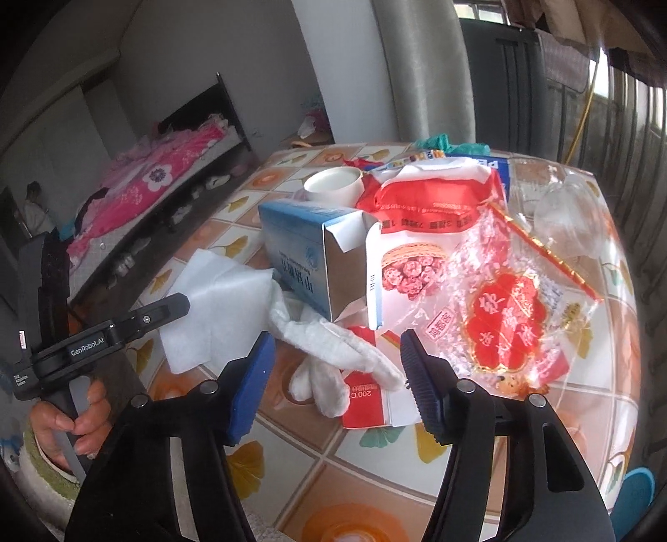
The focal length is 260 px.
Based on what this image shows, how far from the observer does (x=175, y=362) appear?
0.19 m

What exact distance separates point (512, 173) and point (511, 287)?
10.10 inches

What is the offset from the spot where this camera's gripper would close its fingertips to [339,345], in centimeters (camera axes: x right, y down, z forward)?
(-0.1, 0.4, 1.7)

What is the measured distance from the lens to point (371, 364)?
0.486ft

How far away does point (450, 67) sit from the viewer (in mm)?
540

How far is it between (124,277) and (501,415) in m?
2.25

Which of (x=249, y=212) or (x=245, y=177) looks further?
(x=245, y=177)

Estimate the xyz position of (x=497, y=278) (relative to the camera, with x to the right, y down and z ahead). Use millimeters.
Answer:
(124, 3, 174)

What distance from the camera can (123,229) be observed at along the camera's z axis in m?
1.31

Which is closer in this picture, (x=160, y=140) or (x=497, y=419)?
(x=497, y=419)

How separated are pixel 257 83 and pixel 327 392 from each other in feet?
7.08

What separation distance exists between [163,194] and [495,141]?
80.27 inches

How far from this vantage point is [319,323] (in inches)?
6.02

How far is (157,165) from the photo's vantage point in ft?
5.04

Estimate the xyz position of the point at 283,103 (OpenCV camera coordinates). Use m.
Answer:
(-0.409, -1.265, 1.552)

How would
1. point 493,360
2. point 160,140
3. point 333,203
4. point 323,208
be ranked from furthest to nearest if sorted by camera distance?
point 160,140 → point 333,203 → point 323,208 → point 493,360

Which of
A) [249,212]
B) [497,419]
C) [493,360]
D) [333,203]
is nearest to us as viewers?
[497,419]

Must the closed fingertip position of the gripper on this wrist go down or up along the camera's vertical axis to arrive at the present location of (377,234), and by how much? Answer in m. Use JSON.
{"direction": "up", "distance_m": 0.060}

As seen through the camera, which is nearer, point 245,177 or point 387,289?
point 387,289

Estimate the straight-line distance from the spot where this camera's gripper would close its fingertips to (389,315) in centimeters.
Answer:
6.5

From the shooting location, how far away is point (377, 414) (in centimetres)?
15.2

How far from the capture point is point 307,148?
591mm

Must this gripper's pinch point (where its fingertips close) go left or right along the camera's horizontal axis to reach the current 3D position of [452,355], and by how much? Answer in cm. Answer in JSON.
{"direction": "right", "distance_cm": 7.5}

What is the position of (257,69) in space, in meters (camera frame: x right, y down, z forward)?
(-0.613, -1.554, 1.408)

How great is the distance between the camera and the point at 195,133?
1847mm

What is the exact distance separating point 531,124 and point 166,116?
361.1 cm
